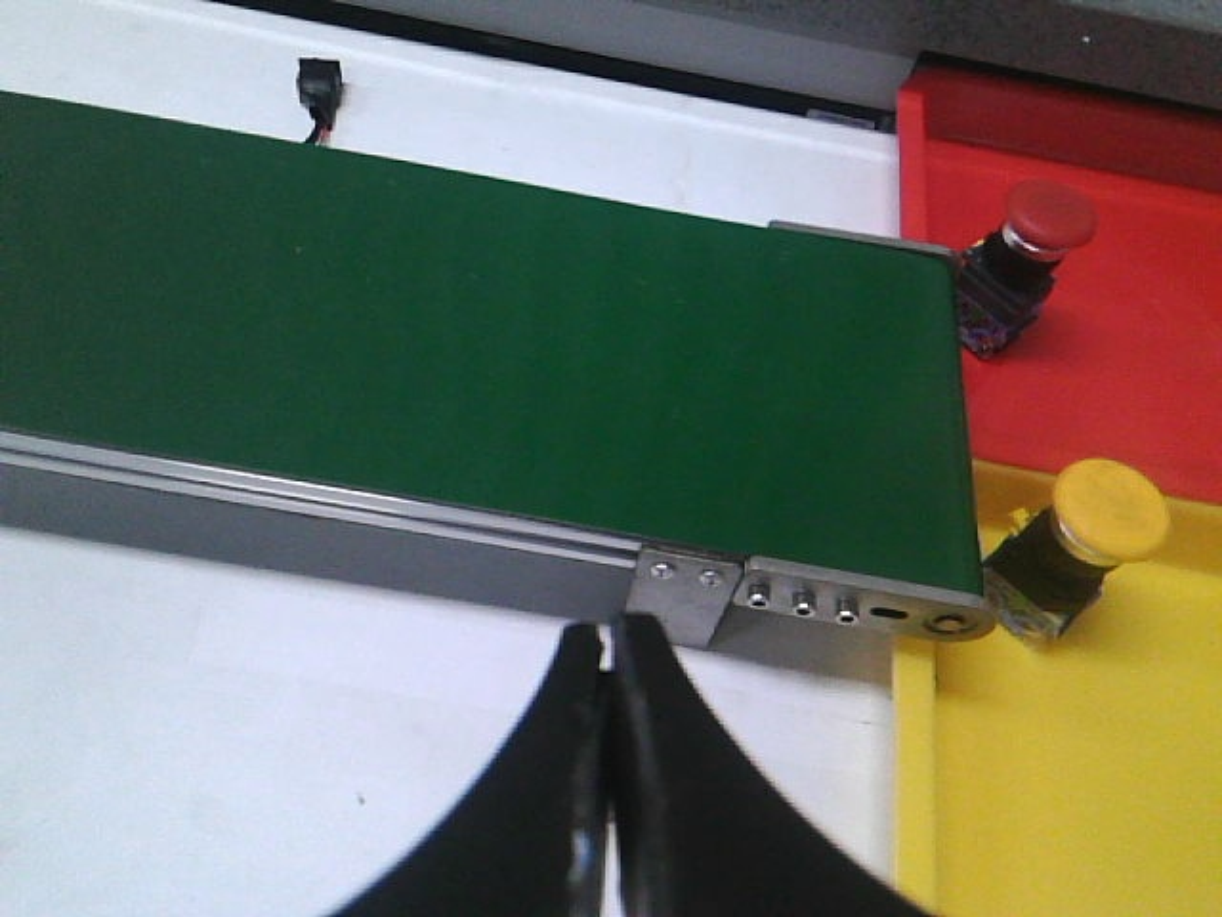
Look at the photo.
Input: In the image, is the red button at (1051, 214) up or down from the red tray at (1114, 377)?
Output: up
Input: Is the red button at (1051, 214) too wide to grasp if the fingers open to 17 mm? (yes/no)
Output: yes
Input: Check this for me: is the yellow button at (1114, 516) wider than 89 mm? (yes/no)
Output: no
